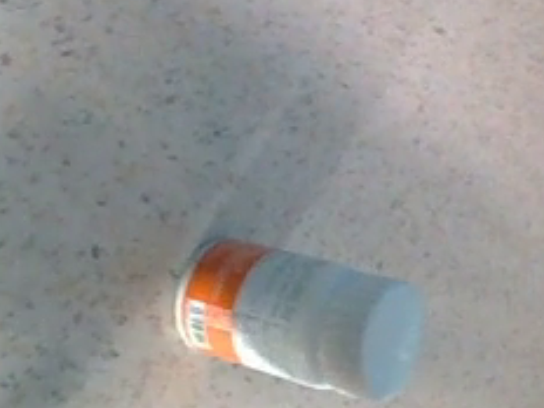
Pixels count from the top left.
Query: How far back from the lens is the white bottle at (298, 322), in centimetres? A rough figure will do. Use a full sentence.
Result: The white bottle at (298, 322) lies at roughly 31 centimetres from the camera.
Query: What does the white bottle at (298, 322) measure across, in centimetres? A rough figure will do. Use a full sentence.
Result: The white bottle at (298, 322) is approximately 4 centimetres in width.
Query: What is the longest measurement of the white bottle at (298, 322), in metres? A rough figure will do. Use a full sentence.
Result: In real life, the white bottle at (298, 322) is about 0.09 metres long.
